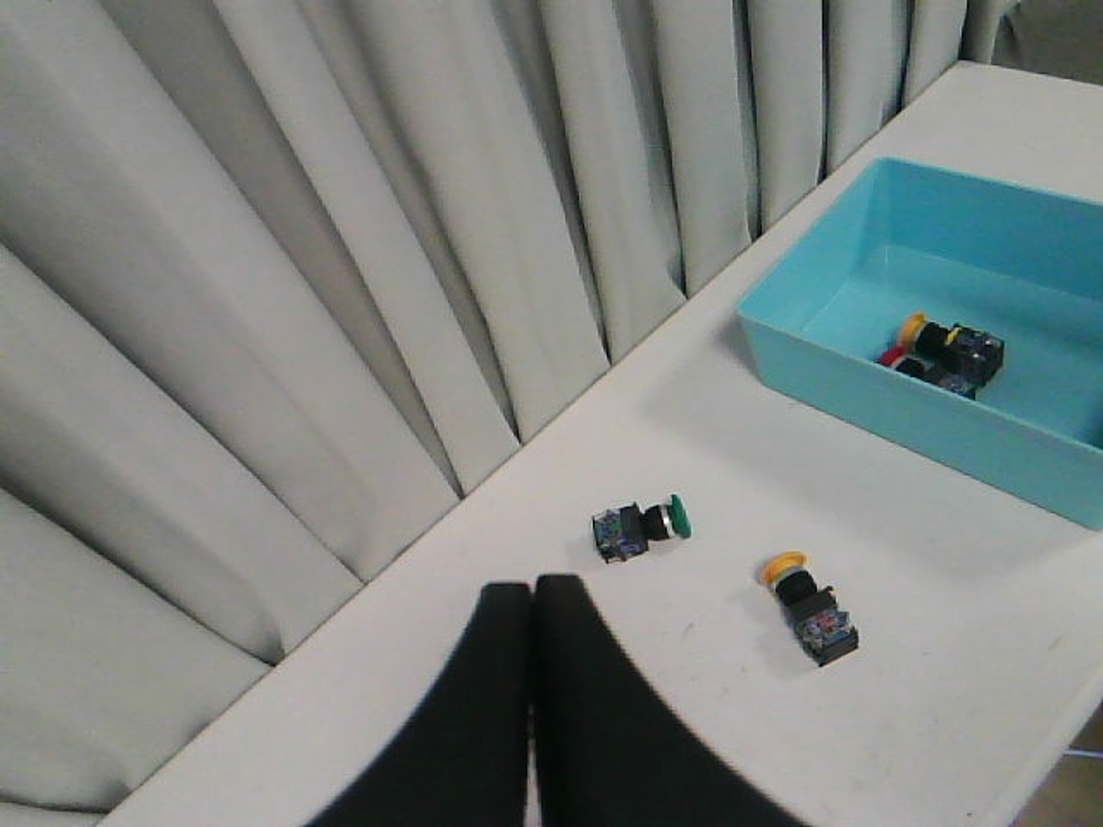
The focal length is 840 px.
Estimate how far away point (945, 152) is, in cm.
91.2
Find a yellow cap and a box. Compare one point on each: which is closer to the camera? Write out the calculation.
Yellow cap: pixel (790, 559), depth ≈ 64.0 cm
Box: pixel (993, 257), depth ≈ 78.4 cm
Depths: 64.0 < 78.4
Answer: yellow cap
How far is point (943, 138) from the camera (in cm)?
92.7
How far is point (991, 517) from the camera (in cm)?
64.6
